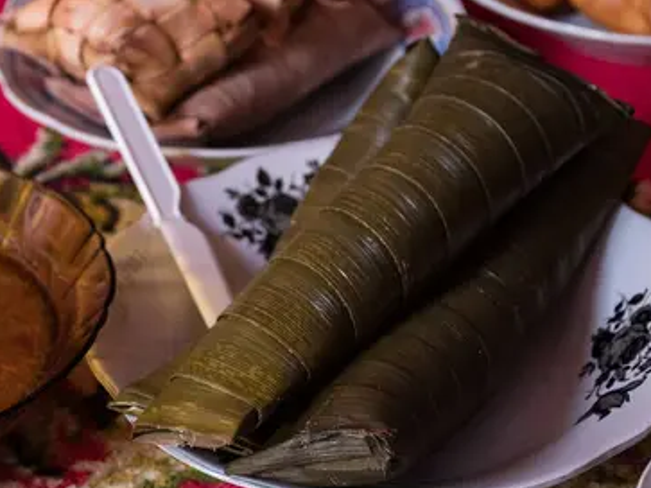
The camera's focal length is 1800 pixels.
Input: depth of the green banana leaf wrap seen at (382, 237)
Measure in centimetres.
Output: It's roughly 67.8 centimetres from the lens.
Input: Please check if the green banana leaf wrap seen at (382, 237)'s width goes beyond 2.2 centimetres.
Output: Yep.
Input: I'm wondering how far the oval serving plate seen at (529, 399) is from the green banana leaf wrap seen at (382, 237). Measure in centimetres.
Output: Estimated: 8.5 centimetres.
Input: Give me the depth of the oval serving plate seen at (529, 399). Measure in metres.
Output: Roughly 0.688 metres.
